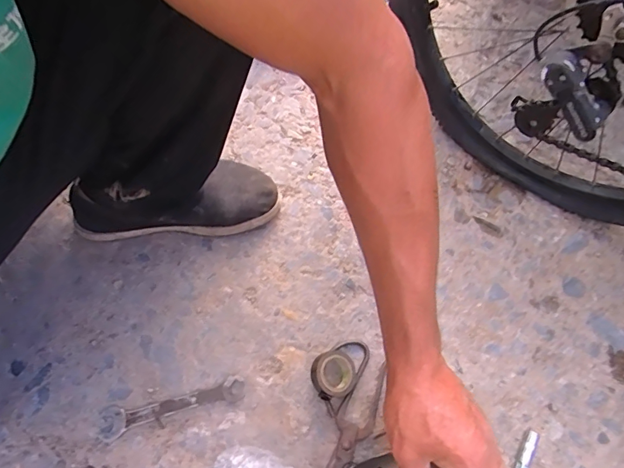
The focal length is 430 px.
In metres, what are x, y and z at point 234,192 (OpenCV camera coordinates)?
(-0.097, -0.052, 0.548)

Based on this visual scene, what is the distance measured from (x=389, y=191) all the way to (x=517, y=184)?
1.341ft

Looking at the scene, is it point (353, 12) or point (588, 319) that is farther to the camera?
point (588, 319)

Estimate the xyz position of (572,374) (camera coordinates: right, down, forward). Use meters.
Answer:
(0.308, 0.166, 0.510)

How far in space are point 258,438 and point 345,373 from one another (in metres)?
0.119

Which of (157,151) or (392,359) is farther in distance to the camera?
(157,151)

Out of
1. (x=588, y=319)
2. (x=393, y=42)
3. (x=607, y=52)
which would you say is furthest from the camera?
(x=588, y=319)

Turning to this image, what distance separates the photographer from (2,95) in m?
0.232

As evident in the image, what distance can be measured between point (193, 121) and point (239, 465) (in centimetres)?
34.0

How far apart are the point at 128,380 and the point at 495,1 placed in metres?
0.862

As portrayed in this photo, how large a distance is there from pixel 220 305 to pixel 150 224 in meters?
0.131

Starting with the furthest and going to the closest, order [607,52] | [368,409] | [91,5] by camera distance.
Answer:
1. [368,409]
2. [607,52]
3. [91,5]

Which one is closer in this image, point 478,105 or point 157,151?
point 157,151

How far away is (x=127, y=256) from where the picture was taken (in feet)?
1.840

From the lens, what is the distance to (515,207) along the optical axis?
0.613 m

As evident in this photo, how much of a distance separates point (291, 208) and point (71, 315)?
304 mm

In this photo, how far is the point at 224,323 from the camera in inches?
20.78

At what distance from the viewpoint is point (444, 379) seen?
1.139 ft

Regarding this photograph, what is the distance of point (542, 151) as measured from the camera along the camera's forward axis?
2.206ft

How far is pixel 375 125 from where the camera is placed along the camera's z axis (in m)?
0.292

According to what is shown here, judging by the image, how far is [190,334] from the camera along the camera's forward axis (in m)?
0.519

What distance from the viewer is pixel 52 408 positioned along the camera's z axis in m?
0.484

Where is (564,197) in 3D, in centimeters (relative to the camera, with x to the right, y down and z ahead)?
(35.4, -5.1, 60.2)
